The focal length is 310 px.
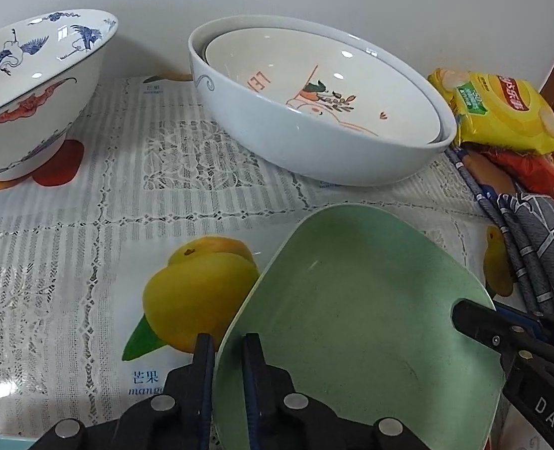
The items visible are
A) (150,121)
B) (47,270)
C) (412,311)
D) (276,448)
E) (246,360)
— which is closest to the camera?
(276,448)

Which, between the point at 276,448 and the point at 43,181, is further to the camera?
the point at 43,181

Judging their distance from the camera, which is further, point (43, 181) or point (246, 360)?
point (43, 181)

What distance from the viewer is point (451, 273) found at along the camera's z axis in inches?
6.05

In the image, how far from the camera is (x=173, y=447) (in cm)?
5.6

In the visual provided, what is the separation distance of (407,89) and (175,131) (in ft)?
0.643

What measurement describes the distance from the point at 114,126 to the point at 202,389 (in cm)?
20.3

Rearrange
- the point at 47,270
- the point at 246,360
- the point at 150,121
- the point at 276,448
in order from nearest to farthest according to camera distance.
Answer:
1. the point at 276,448
2. the point at 246,360
3. the point at 47,270
4. the point at 150,121

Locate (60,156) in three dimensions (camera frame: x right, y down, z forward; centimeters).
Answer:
(-14.8, -5.4, 17.6)

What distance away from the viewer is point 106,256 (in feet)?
0.462

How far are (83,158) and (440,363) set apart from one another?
10.18 inches

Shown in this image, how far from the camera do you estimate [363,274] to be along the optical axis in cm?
16.1

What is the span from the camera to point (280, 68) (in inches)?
10.03

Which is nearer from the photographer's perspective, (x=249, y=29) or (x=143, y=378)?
(x=143, y=378)

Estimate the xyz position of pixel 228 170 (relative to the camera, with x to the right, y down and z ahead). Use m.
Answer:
(-0.031, -0.036, 0.196)

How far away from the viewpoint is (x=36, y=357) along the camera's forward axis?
100 mm

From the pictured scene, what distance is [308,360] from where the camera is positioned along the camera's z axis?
0.432ft

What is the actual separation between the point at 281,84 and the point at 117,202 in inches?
6.88

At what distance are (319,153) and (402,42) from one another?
27.1cm

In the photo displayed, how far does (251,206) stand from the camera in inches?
7.17

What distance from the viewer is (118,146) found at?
190 mm

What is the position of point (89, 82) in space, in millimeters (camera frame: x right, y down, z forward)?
(-104, -89, 143)

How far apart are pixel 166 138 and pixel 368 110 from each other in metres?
0.173
